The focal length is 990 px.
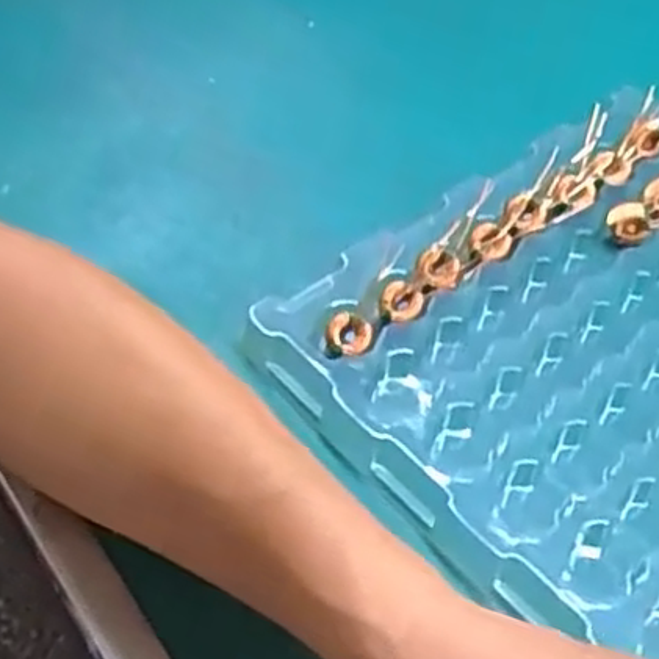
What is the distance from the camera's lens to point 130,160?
55.6cm

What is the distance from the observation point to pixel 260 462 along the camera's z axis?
12.76 inches

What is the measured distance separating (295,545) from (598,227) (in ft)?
0.916

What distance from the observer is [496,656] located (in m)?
0.282

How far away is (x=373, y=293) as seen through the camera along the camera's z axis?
464 millimetres

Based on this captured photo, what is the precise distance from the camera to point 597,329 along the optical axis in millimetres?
473

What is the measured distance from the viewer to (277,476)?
321mm

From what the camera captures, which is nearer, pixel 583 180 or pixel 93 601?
pixel 93 601

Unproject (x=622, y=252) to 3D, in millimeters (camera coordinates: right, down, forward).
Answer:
(147, -38, 497)

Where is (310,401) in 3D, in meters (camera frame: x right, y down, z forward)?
(-0.008, 0.031, 0.430)

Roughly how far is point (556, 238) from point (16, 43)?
1.137 feet

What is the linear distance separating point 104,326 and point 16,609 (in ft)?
2.733

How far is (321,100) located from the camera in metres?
0.603

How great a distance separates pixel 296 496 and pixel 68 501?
10.8 centimetres

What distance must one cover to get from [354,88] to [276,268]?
0.554 ft

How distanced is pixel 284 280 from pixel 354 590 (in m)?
0.222

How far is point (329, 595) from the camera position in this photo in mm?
296

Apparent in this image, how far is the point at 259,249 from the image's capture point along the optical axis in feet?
1.671

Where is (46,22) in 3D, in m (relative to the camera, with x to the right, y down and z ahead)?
(-0.176, -0.190, 0.620)
